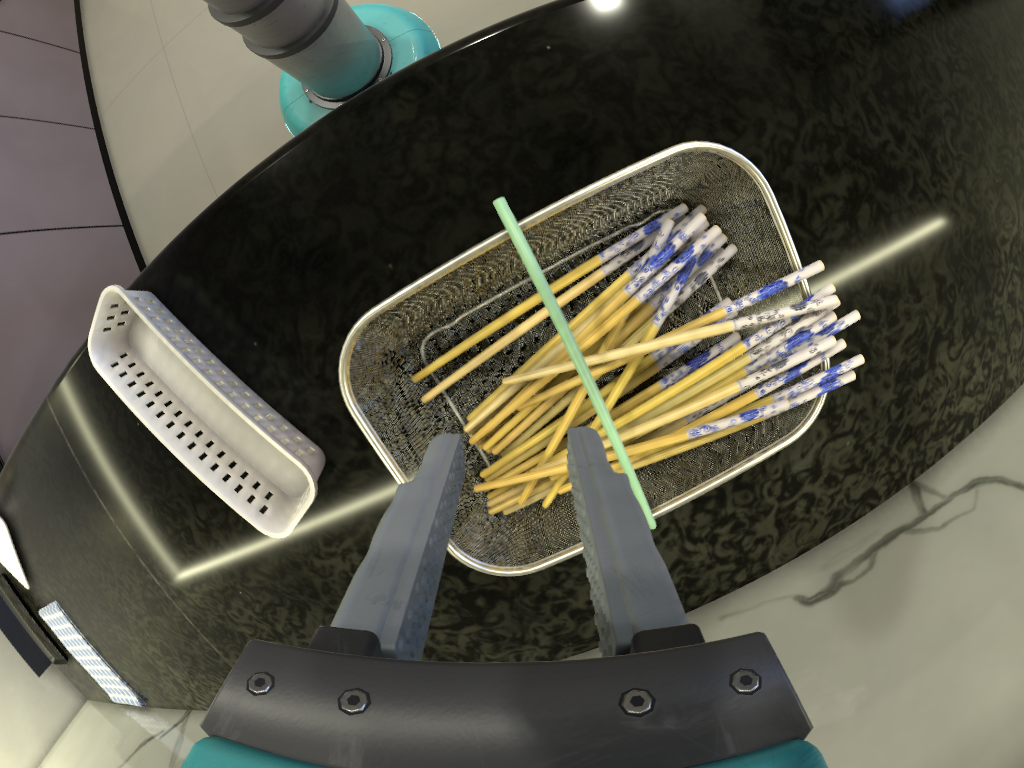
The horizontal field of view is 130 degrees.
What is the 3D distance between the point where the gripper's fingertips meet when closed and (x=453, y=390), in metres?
0.22

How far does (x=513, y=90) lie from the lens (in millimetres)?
313

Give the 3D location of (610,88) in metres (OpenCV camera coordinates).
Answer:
(0.081, -0.243, 0.310)

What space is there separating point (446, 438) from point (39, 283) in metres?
1.40

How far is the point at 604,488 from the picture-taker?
4.65 inches

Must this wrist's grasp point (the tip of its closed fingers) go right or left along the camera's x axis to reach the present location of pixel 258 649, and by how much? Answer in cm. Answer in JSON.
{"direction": "left", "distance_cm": 4.1}

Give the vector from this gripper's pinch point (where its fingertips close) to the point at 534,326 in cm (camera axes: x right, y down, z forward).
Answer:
(1.7, -7.2, 20.3)

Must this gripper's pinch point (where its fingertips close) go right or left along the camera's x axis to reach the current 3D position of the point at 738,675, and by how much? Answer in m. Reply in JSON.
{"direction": "right", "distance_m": 0.029}

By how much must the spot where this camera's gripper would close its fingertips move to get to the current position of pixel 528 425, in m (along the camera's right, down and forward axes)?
(0.012, 0.009, 0.201)

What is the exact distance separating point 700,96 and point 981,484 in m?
0.55

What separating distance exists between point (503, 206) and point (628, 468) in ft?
0.64

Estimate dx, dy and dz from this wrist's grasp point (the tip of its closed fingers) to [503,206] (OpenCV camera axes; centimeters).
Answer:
(-0.6, -13.2, 9.1)

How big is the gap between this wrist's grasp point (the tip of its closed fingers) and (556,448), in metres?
0.20

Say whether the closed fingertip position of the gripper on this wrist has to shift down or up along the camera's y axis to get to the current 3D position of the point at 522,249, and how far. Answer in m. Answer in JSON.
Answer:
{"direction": "up", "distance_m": 0.106}

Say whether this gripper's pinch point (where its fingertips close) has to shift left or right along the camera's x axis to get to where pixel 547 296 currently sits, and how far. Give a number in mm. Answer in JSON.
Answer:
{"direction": "right", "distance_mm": 20}

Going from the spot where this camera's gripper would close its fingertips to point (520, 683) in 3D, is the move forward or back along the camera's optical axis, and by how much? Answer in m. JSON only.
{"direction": "back", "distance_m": 0.116}

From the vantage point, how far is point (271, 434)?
0.35 metres

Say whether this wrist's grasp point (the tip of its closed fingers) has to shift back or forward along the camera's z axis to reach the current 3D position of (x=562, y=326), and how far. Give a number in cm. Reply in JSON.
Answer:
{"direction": "forward", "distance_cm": 11.2}

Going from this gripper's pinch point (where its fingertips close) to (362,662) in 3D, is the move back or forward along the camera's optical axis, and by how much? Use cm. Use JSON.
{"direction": "back", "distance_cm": 11.2}

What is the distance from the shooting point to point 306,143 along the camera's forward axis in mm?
327
